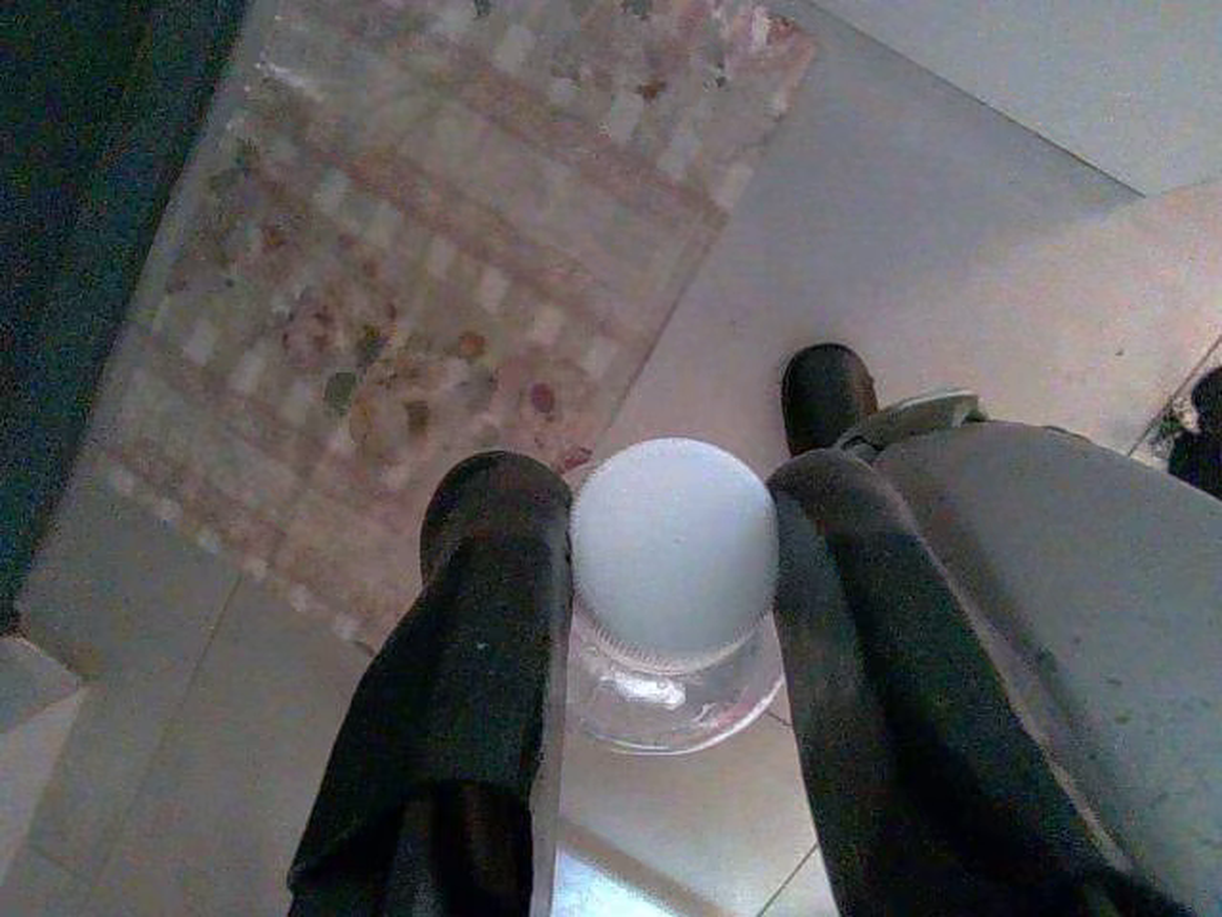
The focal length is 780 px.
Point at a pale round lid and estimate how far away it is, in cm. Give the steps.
Pixel: (673, 530)
Endpoints: (674, 440), (674, 652)
Size in pixels = 652 - 440 = 212 px
Real size ≈ 2.6 cm
Depth = focal length · real size / size in pixels = 780 · 2.6 / 212 = 9.6 cm
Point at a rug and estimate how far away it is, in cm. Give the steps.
Pixel: (461, 209)
Endpoints: (222, 130), (637, 370)
Size in pixels = √((637 - 222)² + (370 - 130)²) = 479 px
Real size ≈ 39.7 cm
Depth = focal length · real size / size in pixels = 780 · 39.7 / 479 = 64.6 cm
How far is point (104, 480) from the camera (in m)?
0.726
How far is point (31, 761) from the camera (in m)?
0.765
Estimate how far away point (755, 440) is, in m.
0.625
